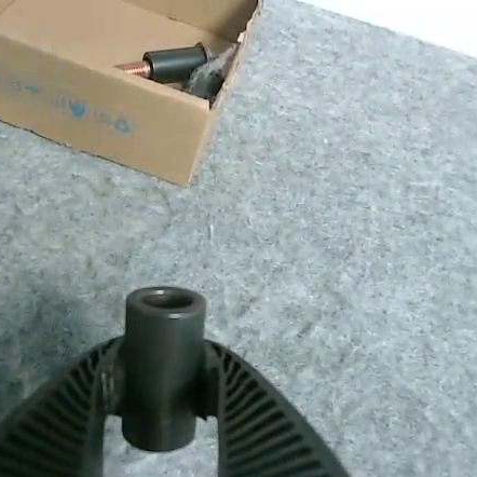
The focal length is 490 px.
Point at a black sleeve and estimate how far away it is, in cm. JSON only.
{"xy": [163, 325], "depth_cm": 11.2}
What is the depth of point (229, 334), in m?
0.20
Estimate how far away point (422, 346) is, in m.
0.22
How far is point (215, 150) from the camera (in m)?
0.27
